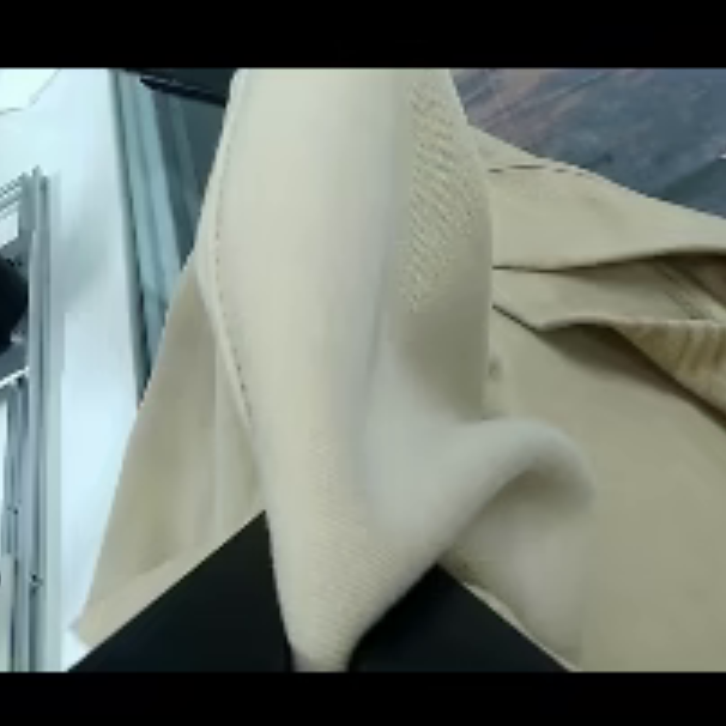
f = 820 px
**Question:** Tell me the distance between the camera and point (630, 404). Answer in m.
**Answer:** 0.402 metres

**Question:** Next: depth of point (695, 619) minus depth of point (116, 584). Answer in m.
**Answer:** -0.133 metres

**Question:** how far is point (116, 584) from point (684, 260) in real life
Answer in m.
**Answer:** 0.358 metres

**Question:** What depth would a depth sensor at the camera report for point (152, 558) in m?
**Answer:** 0.468 metres

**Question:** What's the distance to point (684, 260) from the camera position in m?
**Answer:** 0.446 metres

